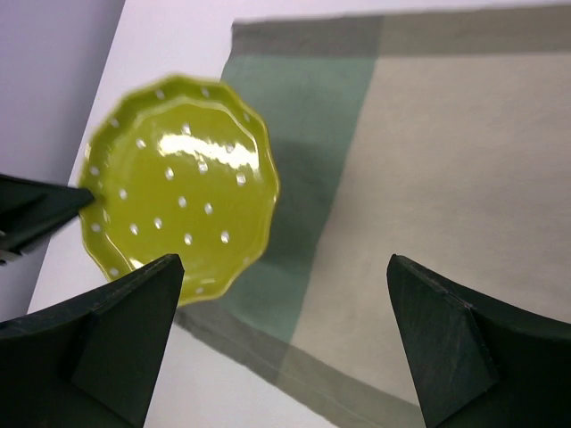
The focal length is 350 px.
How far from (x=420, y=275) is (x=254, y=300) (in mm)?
297

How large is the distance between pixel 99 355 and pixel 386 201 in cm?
29.4

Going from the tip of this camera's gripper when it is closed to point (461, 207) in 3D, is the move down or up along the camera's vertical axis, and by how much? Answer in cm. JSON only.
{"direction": "up", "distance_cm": 2.5}

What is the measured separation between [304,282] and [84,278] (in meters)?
0.389

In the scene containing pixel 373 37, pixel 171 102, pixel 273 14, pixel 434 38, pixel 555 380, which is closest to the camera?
pixel 555 380

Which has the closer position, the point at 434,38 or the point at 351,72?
the point at 434,38

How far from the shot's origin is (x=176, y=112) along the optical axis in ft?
1.036

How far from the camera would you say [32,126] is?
23.91 inches

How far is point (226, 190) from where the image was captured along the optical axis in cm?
29.2

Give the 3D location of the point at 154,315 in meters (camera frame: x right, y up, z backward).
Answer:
(-0.044, -0.035, -0.120)

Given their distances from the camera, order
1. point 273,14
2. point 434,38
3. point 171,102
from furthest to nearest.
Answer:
point 273,14
point 434,38
point 171,102

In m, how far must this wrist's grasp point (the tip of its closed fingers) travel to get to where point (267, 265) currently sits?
0.244

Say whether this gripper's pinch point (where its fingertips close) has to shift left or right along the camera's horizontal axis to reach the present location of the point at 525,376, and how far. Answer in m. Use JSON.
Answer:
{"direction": "right", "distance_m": 0.043}

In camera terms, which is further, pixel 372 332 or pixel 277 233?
pixel 277 233

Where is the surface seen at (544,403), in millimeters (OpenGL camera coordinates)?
(45, -33, -60)

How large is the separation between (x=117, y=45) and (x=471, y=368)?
73.1 centimetres

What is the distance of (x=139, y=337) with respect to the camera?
0.355ft

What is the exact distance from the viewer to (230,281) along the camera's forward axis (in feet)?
0.877

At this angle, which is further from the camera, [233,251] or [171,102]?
[171,102]

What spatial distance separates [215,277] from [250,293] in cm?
12.0

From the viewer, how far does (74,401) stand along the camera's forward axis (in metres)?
0.076

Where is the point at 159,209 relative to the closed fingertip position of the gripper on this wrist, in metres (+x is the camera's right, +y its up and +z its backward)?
(-0.110, 0.024, -0.165)

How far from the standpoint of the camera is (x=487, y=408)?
0.244 feet

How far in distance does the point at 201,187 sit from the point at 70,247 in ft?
1.359

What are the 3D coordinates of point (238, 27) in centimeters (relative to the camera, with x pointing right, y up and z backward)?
(-6.0, 25.7, -48.3)

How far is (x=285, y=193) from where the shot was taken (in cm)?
39.4

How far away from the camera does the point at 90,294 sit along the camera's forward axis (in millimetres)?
97
